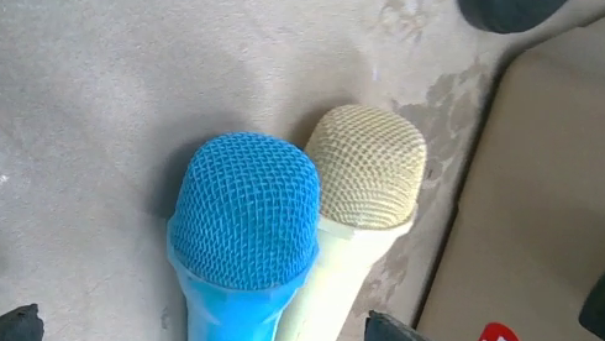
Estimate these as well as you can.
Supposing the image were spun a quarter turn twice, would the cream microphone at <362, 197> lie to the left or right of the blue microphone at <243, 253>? Left
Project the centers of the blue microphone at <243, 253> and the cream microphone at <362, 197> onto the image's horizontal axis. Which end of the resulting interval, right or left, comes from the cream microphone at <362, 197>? Right
